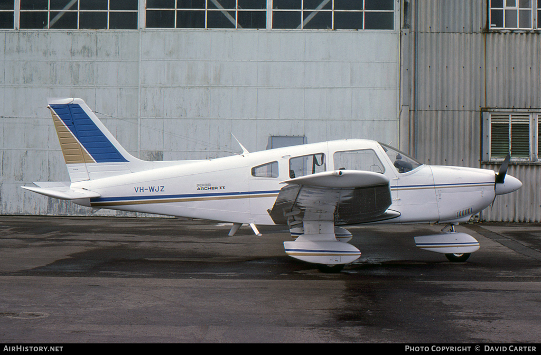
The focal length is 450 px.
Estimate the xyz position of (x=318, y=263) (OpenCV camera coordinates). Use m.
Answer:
(0.76, 1.38, 7.24)

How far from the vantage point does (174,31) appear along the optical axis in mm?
16750

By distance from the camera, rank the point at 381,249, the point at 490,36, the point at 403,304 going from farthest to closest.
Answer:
the point at 490,36, the point at 381,249, the point at 403,304

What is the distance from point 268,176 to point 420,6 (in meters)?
11.0

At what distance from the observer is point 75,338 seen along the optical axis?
156 inches

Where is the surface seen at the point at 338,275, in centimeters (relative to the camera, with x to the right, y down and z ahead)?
(105, 151, 700)

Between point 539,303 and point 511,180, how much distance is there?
10.9 feet

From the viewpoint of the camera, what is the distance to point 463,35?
608 inches

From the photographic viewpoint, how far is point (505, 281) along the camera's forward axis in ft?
21.2

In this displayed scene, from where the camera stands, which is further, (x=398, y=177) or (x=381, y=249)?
(x=381, y=249)

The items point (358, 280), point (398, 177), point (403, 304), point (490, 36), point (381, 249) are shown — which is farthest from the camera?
point (490, 36)

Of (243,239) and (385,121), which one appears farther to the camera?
(385,121)

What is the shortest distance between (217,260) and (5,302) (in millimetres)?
3717

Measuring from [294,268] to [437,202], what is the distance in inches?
107

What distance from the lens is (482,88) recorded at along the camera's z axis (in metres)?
15.4

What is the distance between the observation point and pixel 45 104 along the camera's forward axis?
56.0 feet

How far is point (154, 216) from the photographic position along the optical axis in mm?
16953

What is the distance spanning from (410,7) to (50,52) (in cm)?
1320

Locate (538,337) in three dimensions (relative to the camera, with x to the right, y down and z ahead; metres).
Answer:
(2.39, 1.43, 4.06)

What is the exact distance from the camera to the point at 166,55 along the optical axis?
1675cm

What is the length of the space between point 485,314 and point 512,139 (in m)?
12.3

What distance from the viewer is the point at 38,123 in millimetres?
17031

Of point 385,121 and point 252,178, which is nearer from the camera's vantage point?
point 252,178
